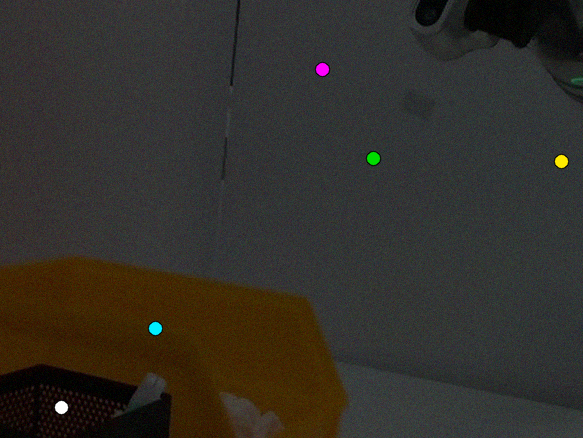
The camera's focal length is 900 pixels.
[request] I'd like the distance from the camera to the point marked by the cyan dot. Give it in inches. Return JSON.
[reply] {"result_in": 17.8}
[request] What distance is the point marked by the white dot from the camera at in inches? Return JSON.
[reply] {"result_in": 16.0}
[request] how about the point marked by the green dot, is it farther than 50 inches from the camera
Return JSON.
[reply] {"result": false}
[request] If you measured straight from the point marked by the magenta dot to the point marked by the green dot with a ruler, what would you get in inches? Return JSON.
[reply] {"result_in": 4.0}
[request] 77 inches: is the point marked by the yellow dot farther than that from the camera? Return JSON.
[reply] {"result": false}
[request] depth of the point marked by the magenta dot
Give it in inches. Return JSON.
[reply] {"result_in": 35.5}
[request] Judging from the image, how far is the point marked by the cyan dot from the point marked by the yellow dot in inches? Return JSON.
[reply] {"result_in": 19.8}
